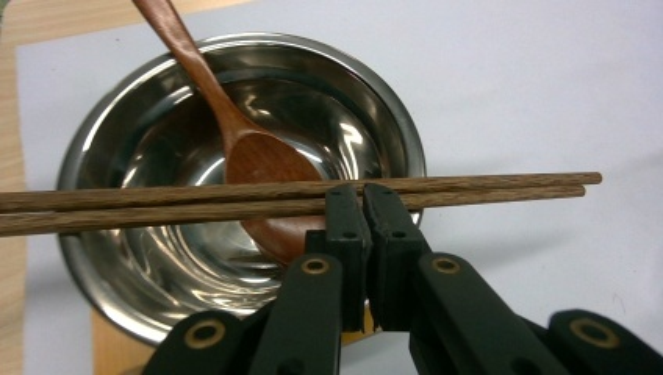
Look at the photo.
Q1. distance point (546,261) and point (258,210)
(Unit: m) Number only.
A1. 0.146

Q2. I'm trying to figure out if the wooden spoon at pixel (258,160) or the steel bowl at pixel (141,288) is closer to the camera. Which?
A2. steel bowl

Q3. What's the camera depth reading for point (523,261) (m)? Number only.
A3. 0.166

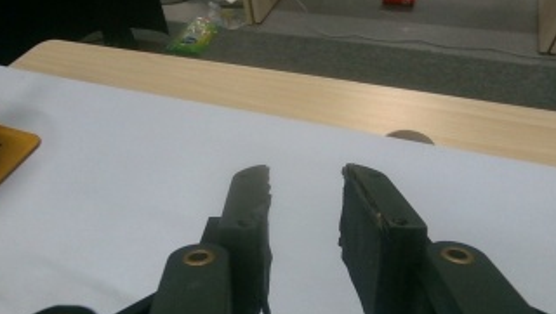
Q4. distance point (311,11) and point (318,70)
(Unit: m) Number only.
A4. 0.489

Q5. I'm trying to figure out if point (518,113) or point (318,70) is closer to the camera. Which?
A5. point (518,113)

Q6. What's the camera depth reading for point (106,157) (m)? Number only.
A6. 0.356

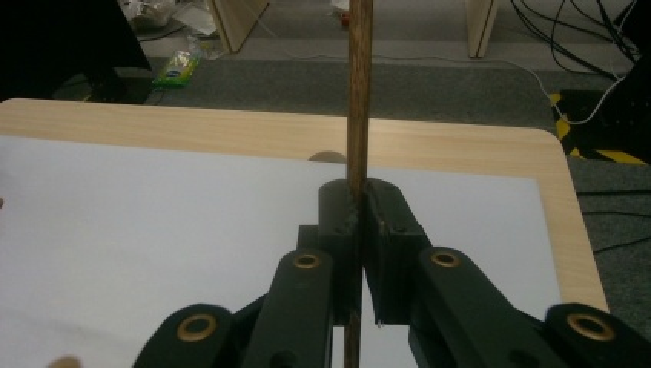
Q7. distance point (435,132) and point (545,94)
(Unit: m) Number only.
A7. 1.278

Q8. I'm trying to figure out if point (435,132) or the stick at pixel (358,92) is closer to the camera. Which?
A8. stick at pixel (358,92)

Q9. What's the camera depth reading for point (545,94) (m)? Number only.
A9. 1.360

